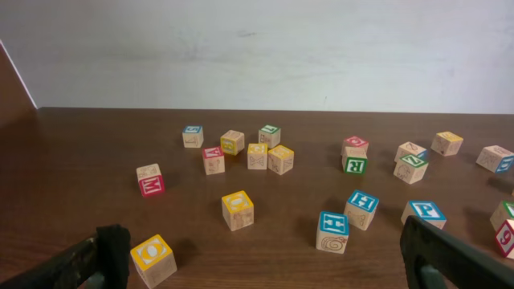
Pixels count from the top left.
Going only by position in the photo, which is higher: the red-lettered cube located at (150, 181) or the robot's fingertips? The red-lettered cube located at (150, 181).
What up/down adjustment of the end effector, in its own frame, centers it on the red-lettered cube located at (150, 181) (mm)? Down: 129 mm.
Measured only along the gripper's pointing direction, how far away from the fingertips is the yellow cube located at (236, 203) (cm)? 17.6 cm.
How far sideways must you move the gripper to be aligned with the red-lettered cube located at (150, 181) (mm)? Left: 145 mm.
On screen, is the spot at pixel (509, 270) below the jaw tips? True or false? True.
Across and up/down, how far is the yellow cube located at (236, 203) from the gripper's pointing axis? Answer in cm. Left: 2.4 cm; down: 12.6 cm.
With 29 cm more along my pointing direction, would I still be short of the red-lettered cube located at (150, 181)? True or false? False.
